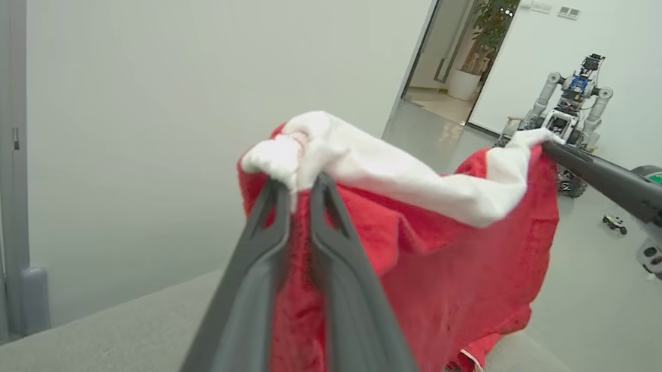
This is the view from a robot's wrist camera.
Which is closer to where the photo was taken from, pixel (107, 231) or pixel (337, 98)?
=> pixel (107, 231)
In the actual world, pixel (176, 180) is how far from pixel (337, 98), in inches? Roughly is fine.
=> 18
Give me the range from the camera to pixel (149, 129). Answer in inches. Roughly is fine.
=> 24
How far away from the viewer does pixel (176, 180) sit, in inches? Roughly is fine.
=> 28
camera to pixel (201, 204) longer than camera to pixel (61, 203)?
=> yes
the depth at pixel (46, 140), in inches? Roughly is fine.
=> 20
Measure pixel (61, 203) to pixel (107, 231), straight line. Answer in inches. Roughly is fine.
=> 4
